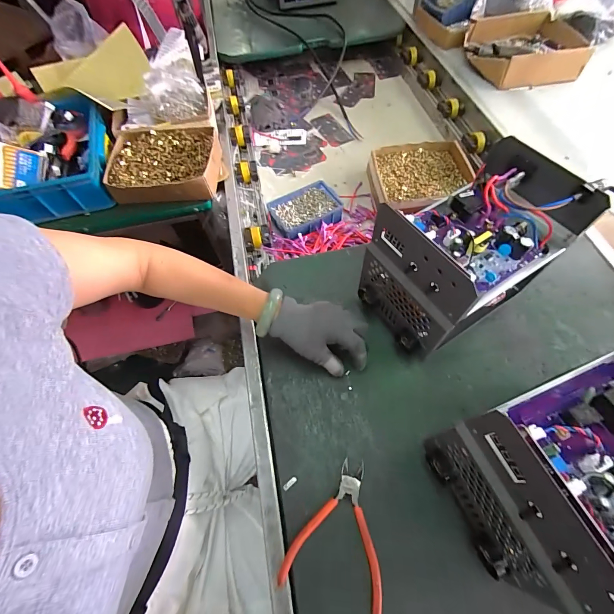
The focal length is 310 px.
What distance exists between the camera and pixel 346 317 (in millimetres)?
444

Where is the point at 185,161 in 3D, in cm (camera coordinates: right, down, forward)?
(-26.0, -31.3, 67.0)

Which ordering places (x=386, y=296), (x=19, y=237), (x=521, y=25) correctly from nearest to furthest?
1. (x=19, y=237)
2. (x=386, y=296)
3. (x=521, y=25)

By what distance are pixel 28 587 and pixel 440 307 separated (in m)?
0.39

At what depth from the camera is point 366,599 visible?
13.08 inches

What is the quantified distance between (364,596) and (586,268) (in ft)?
1.91

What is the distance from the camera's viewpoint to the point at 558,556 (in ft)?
0.76

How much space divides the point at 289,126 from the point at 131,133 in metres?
0.42

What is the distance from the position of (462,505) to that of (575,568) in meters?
0.13

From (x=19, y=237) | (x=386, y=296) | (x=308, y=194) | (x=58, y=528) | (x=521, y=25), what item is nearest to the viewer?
(x=58, y=528)

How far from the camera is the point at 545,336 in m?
0.47

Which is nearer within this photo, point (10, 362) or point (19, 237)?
point (10, 362)

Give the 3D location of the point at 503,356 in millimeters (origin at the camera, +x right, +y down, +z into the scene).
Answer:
(289, 73, 459)

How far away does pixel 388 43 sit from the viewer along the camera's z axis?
39.21 inches

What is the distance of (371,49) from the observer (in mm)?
1014

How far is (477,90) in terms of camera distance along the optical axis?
2.627ft

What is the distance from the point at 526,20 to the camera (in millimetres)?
852

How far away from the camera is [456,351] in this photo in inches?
18.36

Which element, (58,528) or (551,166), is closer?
(58,528)

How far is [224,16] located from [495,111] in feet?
3.17

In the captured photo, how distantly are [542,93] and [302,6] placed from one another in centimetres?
83.5

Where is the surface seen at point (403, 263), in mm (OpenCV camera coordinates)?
(116, -53, 375)

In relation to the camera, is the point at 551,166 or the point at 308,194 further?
the point at 308,194
